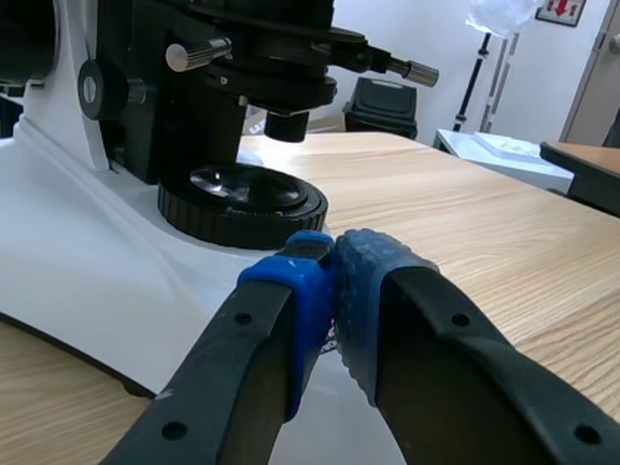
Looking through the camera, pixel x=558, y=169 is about 110.8 cm away.
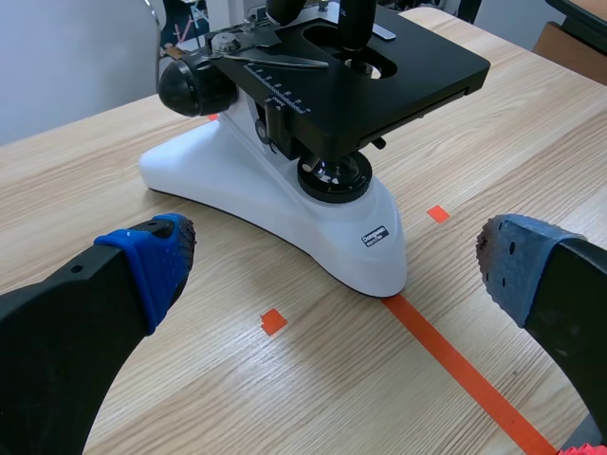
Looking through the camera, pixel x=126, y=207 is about 39.8 cm away.
